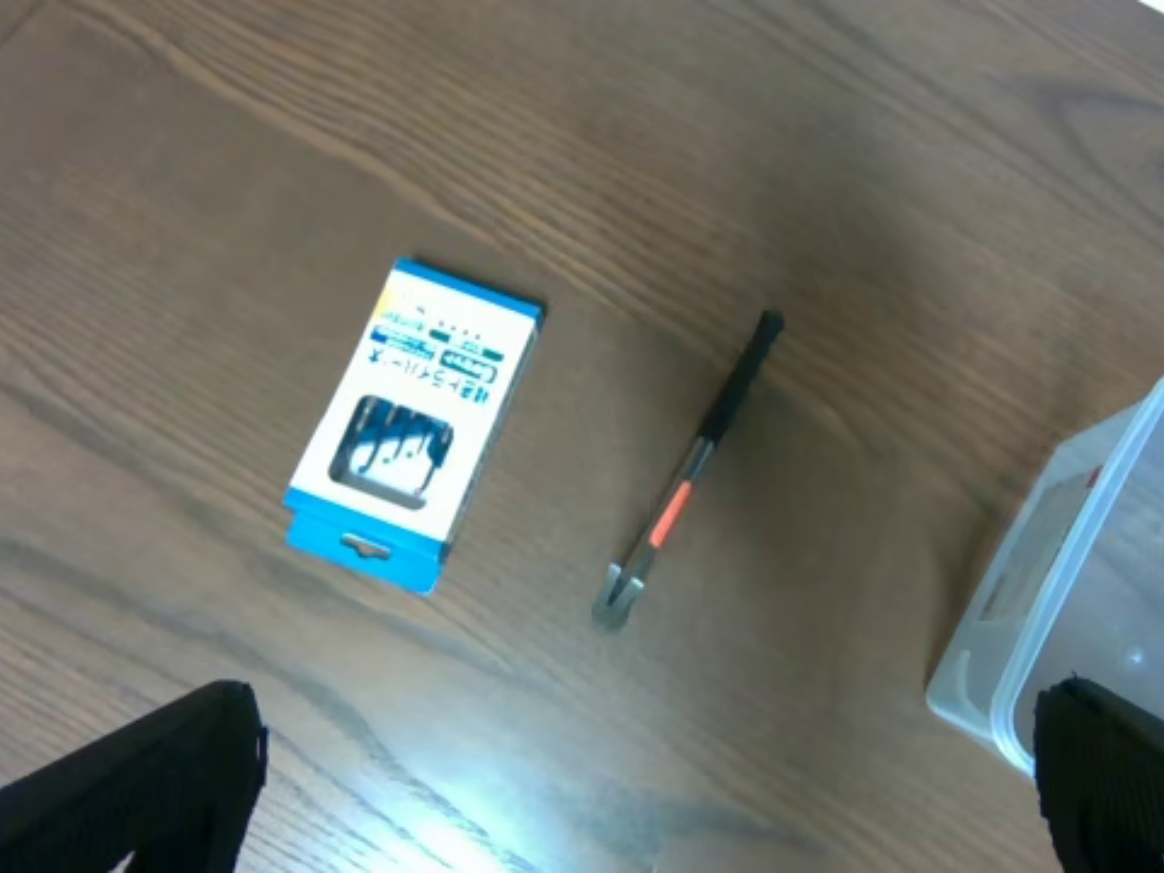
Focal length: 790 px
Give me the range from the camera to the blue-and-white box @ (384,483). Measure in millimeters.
371 millimeters

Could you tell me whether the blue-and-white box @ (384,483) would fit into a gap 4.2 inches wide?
yes

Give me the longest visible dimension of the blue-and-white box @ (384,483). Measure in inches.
5.9 inches

